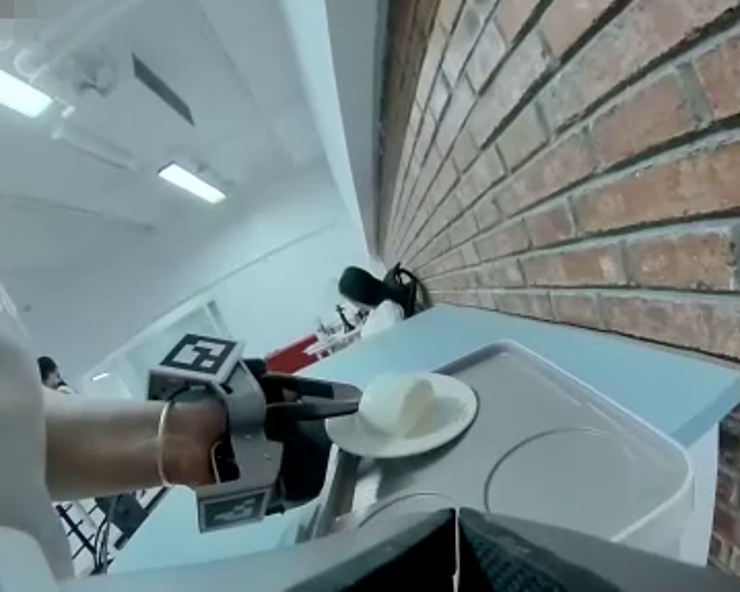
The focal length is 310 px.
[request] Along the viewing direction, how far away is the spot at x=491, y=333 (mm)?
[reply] About 555 millimeters.
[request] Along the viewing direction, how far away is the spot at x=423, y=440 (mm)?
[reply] About 252 millimeters.
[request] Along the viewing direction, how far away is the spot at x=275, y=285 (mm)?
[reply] About 4599 millimeters.
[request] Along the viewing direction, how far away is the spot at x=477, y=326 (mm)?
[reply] About 646 millimeters.
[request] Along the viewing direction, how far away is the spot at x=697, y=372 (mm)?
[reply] About 158 millimeters.
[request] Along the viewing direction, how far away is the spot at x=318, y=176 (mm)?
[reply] About 4565 millimeters.
